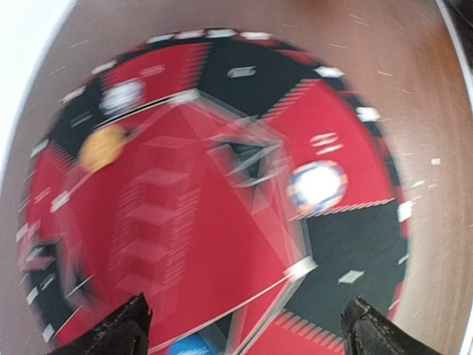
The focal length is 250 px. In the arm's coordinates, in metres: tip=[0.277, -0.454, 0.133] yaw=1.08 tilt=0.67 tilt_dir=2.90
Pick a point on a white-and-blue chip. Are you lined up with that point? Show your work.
White-and-blue chip: at (318, 185)
Spot straight below the gripper: (272, 276)
Error right in the image ≈ 0.041 m
Error up in the image ≈ 0.079 m
Image right, in the arm's axes = (cos(yaw), sin(yaw)) = (cos(1.08), sin(1.08)) = (0.471, 0.882)
Image up, in the arm's axes = (-sin(yaw), cos(yaw)) = (-0.882, 0.471)
Move = error right × image right + error up × image up = 0.041 × (0.471, 0.882) + 0.079 × (-0.882, 0.471) = (-0.050, 0.073) m
Goal = tip + move = (0.277, -0.454) + (-0.050, 0.073) = (0.227, -0.381) m
Length of the move = √((-0.050)² + 0.073²) = 0.088 m
Lined up (within 0.02 m)? 0.088 ≥ 0.02, so no
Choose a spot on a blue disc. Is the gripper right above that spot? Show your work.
Blue disc: at (188, 345)
Spot straight below the gripper: (272, 276)
Error right in the image ≈ -0.078 m
Error up in the image ≈ -0.075 m
Image right, in the arm's axes = (cos(yaw), sin(yaw)) = (cos(1.08), sin(1.08)) = (0.471, 0.882)
Image up, in the arm's axes = (-sin(yaw), cos(yaw)) = (-0.882, 0.471)
Move = error right × image right + error up × image up = -0.078 × (0.471, 0.882) + (-0.075) × (-0.882, 0.471) = (0.029, -0.104) m
Goal = tip + move = (0.277, -0.454) + (0.029, -0.104) = (0.306, -0.558) m
Length of the move = √(0.029² + (-0.104)²) = 0.108 m
Lined up (within 0.02 m)? 0.108 ≥ 0.02, so no
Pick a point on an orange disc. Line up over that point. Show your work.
Orange disc: at (103, 146)
Spot straight below the gripper: (272, 276)
Error right in the image ≈ -0.189 m
Error up in the image ≈ 0.129 m
Image right, in the arm's axes = (cos(yaw), sin(yaw)) = (cos(1.08), sin(1.08)) = (0.471, 0.882)
Image up, in the arm's axes = (-sin(yaw), cos(yaw)) = (-0.882, 0.471)
Move = error right × image right + error up × image up = -0.189 × (0.471, 0.882) + 0.129 × (-0.882, 0.471) = (-0.203, -0.106) m
Goal = tip + move = (0.277, -0.454) + (-0.203, -0.106) = (0.074, -0.560) m
Length of the move = √((-0.203)² + (-0.106)²) = 0.229 m
Lined up to begin with (within 0.02 m)? 0.229 ≥ 0.02, so no
